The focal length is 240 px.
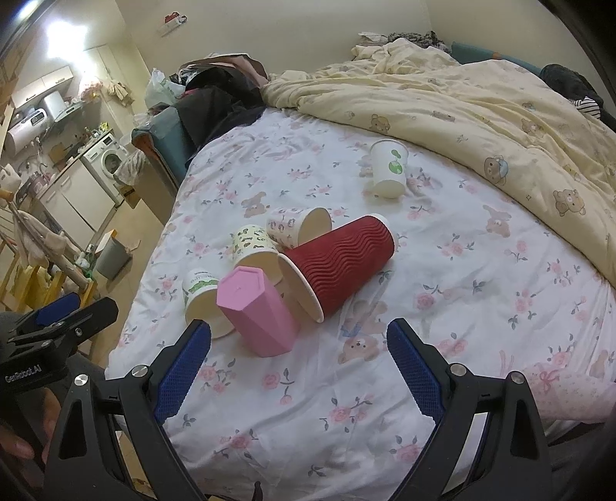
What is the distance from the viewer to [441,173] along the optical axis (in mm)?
349

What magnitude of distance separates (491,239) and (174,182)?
749 millimetres

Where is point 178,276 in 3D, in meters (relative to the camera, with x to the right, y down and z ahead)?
(-0.205, 0.035, 0.367)

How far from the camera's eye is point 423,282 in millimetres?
257

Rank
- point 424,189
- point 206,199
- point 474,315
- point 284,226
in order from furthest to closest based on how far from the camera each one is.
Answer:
point 206,199 → point 424,189 → point 284,226 → point 474,315

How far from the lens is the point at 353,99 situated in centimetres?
51.1

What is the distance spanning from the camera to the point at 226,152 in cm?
61.7

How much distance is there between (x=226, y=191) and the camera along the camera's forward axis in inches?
19.46

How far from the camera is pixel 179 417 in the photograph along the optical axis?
0.677 ft

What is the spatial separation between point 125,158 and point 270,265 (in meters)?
3.120

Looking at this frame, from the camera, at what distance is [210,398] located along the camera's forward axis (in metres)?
0.222

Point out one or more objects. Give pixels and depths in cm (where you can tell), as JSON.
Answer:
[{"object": "pink hexagonal cup", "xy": [257, 311], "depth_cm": 20.2}, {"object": "pink patterned cup", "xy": [296, 227], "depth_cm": 28.9}, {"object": "red ribbed cup", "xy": [342, 265], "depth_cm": 23.3}, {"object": "cream bear-print duvet", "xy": [481, 107]}, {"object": "green-printed white cup", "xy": [200, 296], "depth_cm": 24.3}, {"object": "yellow patterned cup", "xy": [255, 247], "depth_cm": 28.1}]

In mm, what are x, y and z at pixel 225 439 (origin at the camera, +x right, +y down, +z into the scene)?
(-76, 189, 182)

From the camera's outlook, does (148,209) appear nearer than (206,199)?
No

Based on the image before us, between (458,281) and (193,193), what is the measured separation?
1.838ft

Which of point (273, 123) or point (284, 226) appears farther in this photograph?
point (273, 123)

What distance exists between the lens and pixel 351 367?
21.6 cm

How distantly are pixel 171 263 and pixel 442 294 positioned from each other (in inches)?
16.71
